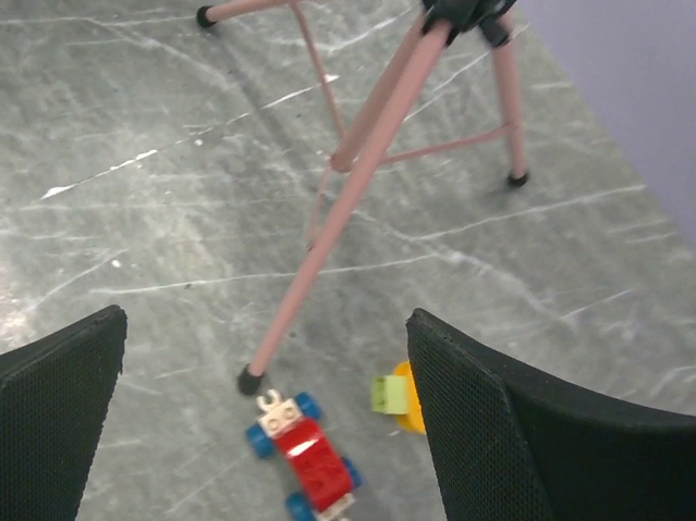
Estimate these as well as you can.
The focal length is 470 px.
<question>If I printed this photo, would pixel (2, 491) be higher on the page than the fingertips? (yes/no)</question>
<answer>no</answer>
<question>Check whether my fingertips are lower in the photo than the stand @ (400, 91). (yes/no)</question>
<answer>yes</answer>
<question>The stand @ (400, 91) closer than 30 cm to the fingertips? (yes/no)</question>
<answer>yes</answer>
